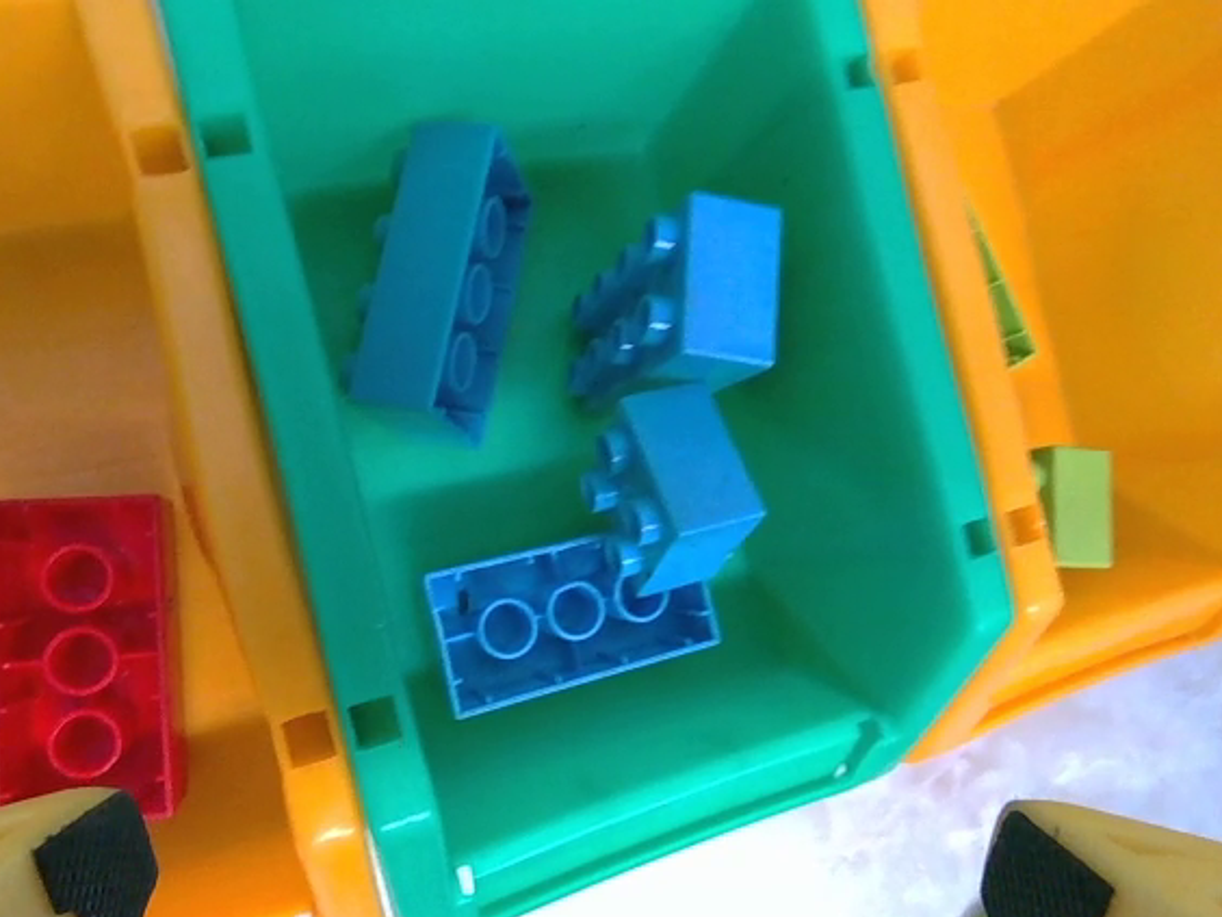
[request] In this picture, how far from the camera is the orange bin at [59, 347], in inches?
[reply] 7.3 inches.
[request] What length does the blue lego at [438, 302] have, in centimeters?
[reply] 6.4 centimeters.
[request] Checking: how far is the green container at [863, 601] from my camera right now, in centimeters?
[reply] 18.5 centimeters.
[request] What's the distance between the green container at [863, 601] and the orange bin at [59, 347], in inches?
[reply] 7.3 inches.
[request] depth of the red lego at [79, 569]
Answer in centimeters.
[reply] 16.7 centimeters.
